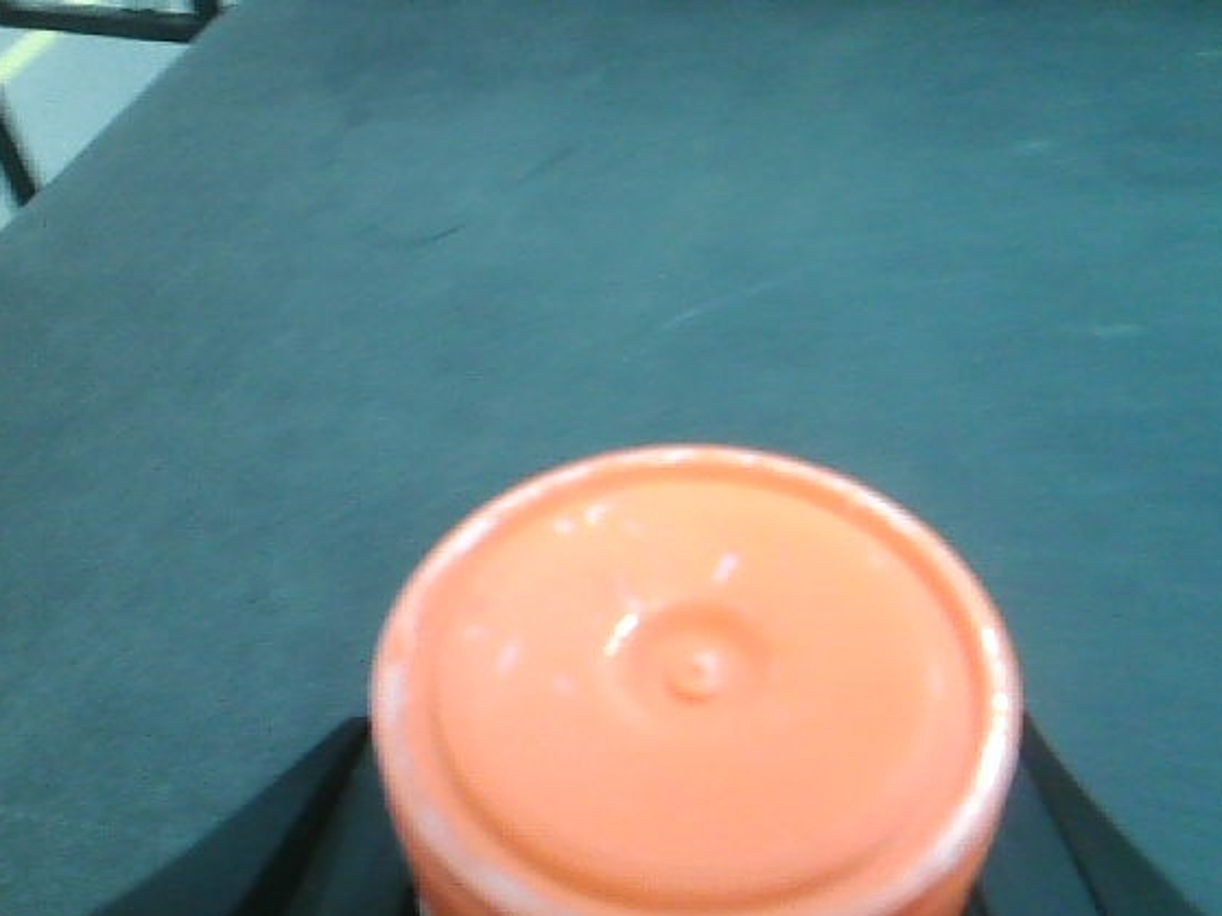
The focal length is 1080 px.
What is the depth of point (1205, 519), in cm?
32.5
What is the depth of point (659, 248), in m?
0.42
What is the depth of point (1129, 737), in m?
0.28
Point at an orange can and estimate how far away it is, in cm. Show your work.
Position in the image: (696, 694)
Edge pixels: (379, 747), (1015, 747)
Size in pixels = 1015 − 379 = 636 px
True size ≈ 4.5 cm
Depth = focal length × true size ÷ size in pixels = 1080 × 4.5 ÷ 636 = 7.6 cm
